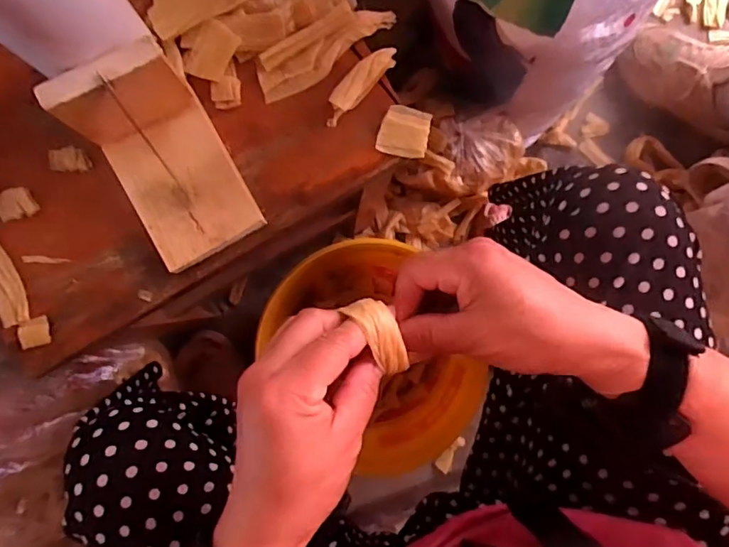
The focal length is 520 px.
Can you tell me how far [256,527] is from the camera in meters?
0.253

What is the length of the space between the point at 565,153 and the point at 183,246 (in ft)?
2.200

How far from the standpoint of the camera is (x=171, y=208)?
1.235ft

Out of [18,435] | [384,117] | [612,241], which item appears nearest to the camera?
[612,241]

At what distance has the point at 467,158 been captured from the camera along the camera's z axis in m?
0.752

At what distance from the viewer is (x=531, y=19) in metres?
0.519

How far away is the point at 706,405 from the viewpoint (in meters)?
0.262

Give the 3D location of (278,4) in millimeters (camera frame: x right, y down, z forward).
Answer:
(-64, -200, 389)

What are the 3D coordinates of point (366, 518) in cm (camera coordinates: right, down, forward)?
(0.3, 35.3, 75.1)

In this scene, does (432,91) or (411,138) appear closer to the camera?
(411,138)

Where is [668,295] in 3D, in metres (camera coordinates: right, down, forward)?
(0.204, 0.015, 0.350)

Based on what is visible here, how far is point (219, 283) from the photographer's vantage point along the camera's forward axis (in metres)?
0.582

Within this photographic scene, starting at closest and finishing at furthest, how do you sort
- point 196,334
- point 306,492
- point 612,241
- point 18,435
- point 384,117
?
point 306,492, point 612,241, point 384,117, point 18,435, point 196,334

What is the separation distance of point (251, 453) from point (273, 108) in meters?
0.255

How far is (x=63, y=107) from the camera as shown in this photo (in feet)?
1.040

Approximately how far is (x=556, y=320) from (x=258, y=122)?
25.8cm

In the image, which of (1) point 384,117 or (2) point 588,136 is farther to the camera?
(2) point 588,136

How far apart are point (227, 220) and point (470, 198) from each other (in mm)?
496

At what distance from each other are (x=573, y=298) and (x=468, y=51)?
46.3 cm

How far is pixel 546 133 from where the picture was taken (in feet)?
2.677

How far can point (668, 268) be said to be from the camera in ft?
1.152

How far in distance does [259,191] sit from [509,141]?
490mm
